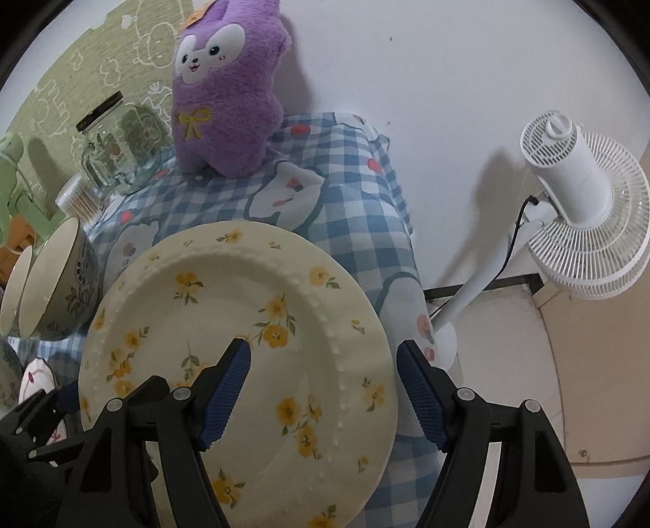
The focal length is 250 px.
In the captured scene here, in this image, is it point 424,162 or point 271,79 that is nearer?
point 271,79

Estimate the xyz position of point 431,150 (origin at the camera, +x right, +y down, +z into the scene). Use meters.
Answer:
(0.179, -0.214, 0.347)

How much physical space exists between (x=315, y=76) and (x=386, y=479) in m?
0.393

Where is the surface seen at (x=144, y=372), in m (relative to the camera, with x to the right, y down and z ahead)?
(-0.121, 0.063, 0.128)

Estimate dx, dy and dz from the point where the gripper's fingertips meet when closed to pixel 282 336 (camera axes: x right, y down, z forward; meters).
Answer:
(-0.023, -0.005, 0.004)

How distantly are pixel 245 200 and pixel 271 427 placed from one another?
17.4cm

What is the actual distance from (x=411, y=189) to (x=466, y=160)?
123 millimetres

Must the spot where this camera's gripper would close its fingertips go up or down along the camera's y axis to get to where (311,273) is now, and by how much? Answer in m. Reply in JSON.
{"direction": "up", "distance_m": 0.039}

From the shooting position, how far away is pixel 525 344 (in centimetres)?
76.3

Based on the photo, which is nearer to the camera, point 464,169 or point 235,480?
point 235,480

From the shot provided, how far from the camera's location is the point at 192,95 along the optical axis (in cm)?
15.8

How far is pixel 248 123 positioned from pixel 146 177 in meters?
0.180

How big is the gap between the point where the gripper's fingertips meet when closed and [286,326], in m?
0.024

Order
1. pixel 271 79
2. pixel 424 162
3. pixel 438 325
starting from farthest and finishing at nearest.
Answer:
1. pixel 438 325
2. pixel 424 162
3. pixel 271 79

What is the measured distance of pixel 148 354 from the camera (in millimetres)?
134

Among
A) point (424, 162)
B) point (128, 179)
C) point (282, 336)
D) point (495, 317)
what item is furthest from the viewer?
point (495, 317)

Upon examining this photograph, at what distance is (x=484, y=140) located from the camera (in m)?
0.316

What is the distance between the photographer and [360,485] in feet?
0.254

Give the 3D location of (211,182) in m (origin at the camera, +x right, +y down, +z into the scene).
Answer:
(-0.117, -0.102, 0.229)

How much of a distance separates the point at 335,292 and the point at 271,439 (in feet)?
0.279

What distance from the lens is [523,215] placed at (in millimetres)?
268

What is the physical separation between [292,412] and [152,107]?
402mm

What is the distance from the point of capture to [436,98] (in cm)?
26.3

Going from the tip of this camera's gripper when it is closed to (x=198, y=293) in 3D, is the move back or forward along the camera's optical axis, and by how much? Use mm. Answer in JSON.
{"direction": "forward", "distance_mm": 20}

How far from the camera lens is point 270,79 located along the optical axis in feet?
0.575

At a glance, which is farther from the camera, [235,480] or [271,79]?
[271,79]

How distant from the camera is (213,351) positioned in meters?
0.138
